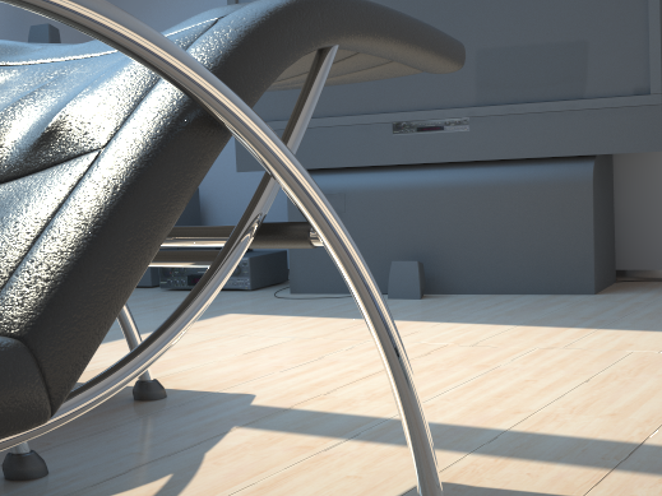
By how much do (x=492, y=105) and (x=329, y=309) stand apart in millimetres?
972

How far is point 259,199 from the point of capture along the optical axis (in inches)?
49.9

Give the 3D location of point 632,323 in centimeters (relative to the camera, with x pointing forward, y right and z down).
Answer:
(331, 88, 22)

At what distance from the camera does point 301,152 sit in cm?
450

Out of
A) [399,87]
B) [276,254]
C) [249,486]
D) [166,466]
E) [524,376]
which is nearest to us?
[249,486]

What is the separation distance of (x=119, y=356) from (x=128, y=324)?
724 mm

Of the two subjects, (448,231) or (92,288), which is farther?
(448,231)

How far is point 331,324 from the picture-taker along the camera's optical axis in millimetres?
3586

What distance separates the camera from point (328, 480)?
1796 millimetres

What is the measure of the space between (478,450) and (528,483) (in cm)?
22

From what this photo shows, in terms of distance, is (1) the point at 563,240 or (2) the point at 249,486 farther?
(1) the point at 563,240

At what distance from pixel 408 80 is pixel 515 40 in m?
0.43

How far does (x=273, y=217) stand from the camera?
5.22 meters

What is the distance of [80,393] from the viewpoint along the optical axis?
1.01 m

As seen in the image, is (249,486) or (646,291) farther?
(646,291)

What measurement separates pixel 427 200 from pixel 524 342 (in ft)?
4.23

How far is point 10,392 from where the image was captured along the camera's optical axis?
35.3 inches

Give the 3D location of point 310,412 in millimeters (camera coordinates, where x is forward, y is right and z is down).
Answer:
(2303, -42, 336)

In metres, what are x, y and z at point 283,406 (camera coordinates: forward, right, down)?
(2.38, -0.10, 0.33)

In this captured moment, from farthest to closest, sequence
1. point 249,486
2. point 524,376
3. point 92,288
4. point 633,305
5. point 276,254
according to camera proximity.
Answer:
1. point 276,254
2. point 633,305
3. point 524,376
4. point 249,486
5. point 92,288

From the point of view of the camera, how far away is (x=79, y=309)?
97 centimetres

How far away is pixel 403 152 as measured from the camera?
4320 mm

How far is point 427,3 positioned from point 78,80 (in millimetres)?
3076
